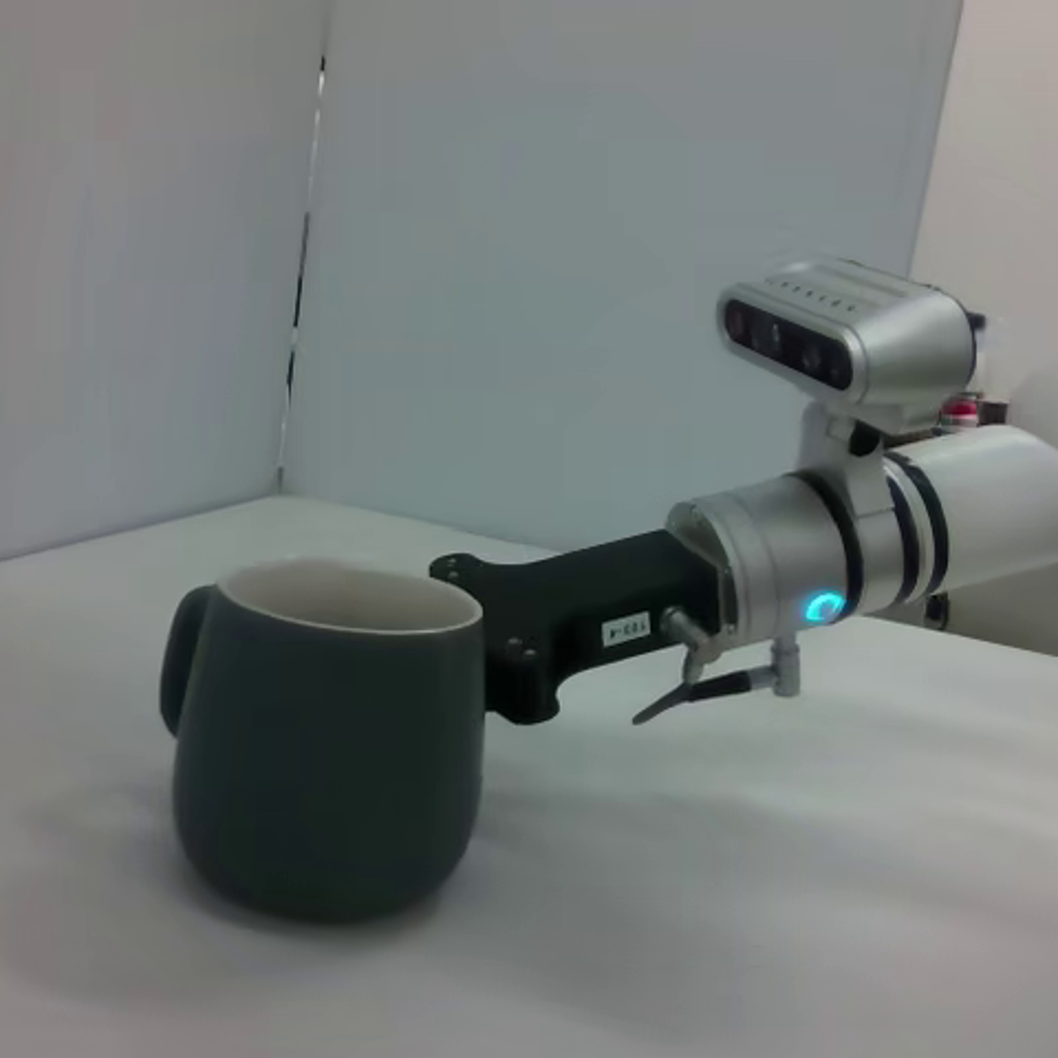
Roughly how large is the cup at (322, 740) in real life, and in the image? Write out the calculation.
True size ~ 11.7 cm
Endpoints: (322, 560), (322, 920)
Size in pixels = 920 - 560 = 360 px
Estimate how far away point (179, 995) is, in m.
0.340
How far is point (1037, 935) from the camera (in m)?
0.427
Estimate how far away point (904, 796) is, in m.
0.532
